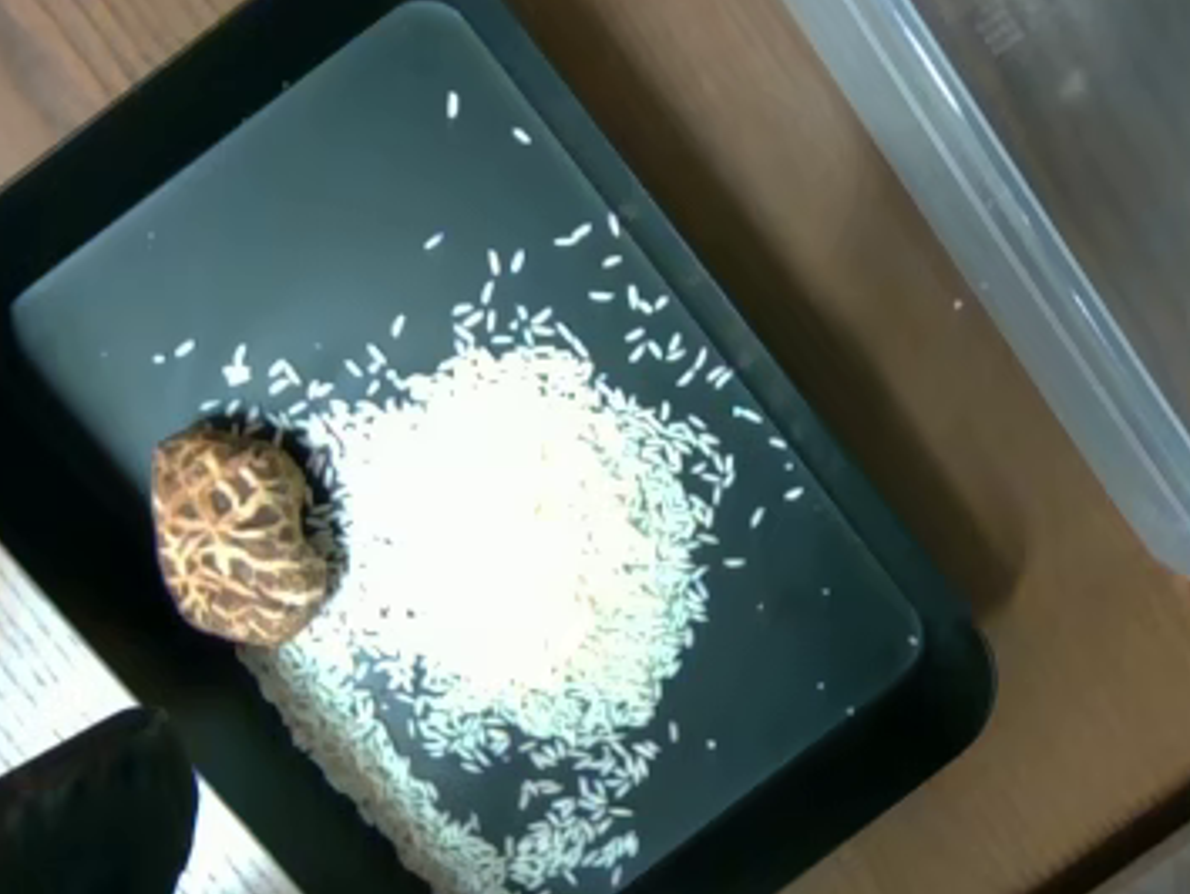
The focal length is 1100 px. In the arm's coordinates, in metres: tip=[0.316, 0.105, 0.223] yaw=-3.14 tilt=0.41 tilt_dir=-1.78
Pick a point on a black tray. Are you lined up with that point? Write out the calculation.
Black tray: pixel (122, 253)
Where the gripper would land: (633, 445)
Offset right in the image ≈ -0.147 m
Offset up in the image ≈ 0.054 m
Image right, in the arm's axes = (cos(yaw), sin(yaw)) = (cos(-3.14), sin(-3.14)) = (-1.000, -0.002)
Image up, in the arm's axes = (-sin(yaw), cos(yaw)) = (0.002, -1.000)
Move = offset right × image right + offset up × image up = -0.147 × (-1.000, -0.002) + 0.054 × (0.002, -1.000) = (0.147, -0.054) m
Target = tip + move = (0.316, 0.105) + (0.147, -0.054) = (0.463, 0.051) m
Distance to move = √(0.147² + (-0.054)²) = 0.157 m
Lined up (within 0.02 m)? 0.157 ≥ 0.02, so no
